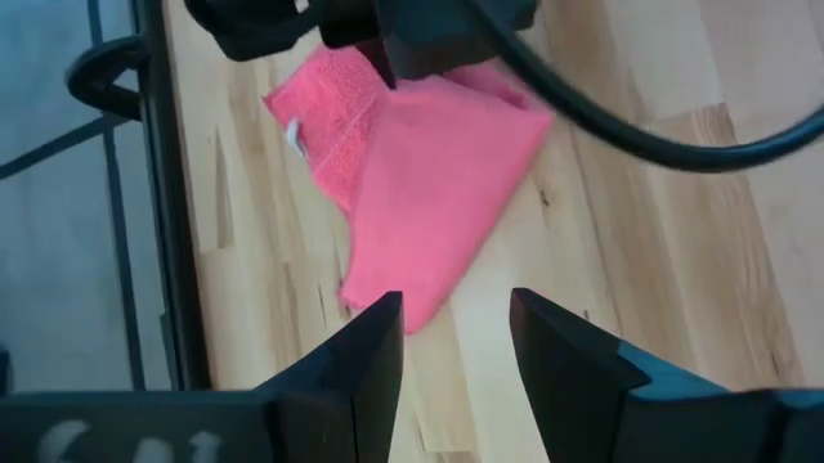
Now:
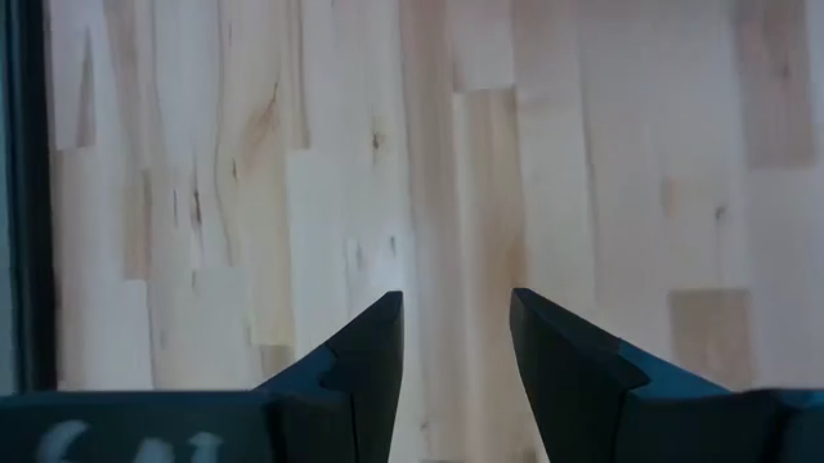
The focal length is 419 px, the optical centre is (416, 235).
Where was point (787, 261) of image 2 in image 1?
out of view
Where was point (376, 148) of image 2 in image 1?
[546, 206]
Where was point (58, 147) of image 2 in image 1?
[201, 250]
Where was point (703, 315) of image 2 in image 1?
out of view
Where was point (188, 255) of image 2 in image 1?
hidden
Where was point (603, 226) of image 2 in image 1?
out of view
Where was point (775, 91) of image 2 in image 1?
out of view
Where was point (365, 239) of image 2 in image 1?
hidden
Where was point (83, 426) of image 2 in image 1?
on the gripper
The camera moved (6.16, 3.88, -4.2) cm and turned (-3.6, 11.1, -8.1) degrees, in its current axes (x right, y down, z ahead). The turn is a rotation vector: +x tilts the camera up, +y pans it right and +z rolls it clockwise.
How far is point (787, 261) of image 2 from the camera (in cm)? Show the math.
In image 1: out of view, so can't triangulate
Depth ≈ 25.6 cm
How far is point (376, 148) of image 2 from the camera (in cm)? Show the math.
In image 1: (546, 206)
Lens distortion: small
Corrected for the turn = (546, 206) rotated by (3.6, -11.1, 8.1) degrees = (466, 194)
Parallax in x = 466 - 376 = 90 px
Pixels from centre = 466 - 416 = 50 px
Depth = (focal length × move right - pixels from centre × move ahead) / parallax = (419 × 6.16 - 50 × (-4.2)) / 90 = (2581.04 - (-210)) / 90 = 2791.04 / 90 = 31.0 cm
